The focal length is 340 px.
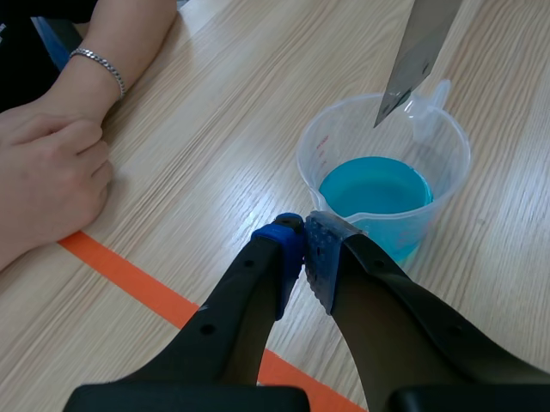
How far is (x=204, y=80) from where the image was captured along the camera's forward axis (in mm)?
395

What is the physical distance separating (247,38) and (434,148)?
312 mm

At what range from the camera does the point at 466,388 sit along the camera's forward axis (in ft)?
0.146

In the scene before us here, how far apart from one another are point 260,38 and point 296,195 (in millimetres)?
247

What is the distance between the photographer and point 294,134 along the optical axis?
324 mm

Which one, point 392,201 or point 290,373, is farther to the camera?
point 392,201

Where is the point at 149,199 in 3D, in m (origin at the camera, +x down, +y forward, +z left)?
(-0.012, 0.312, 0.118)

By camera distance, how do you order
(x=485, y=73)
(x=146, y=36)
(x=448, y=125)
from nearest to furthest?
1. (x=448, y=125)
2. (x=485, y=73)
3. (x=146, y=36)

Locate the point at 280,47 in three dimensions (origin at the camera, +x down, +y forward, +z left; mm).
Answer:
(-199, 404, -4)

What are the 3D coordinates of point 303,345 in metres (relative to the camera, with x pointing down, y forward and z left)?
(0.087, 0.222, -0.017)

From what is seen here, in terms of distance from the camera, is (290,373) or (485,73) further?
(485,73)

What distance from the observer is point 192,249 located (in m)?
0.276

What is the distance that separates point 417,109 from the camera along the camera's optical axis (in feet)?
0.689

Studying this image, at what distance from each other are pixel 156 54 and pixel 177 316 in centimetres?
35.5

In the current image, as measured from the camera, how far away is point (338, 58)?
37.3 cm

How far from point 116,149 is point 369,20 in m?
0.330

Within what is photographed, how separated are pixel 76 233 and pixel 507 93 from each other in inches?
16.35

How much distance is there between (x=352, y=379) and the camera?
20.6 cm

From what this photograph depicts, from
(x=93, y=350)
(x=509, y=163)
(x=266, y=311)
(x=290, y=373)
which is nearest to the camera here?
(x=266, y=311)

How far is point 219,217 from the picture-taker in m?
0.288

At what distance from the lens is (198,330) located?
6.5cm

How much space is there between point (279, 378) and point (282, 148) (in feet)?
0.639

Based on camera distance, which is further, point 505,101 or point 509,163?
point 505,101
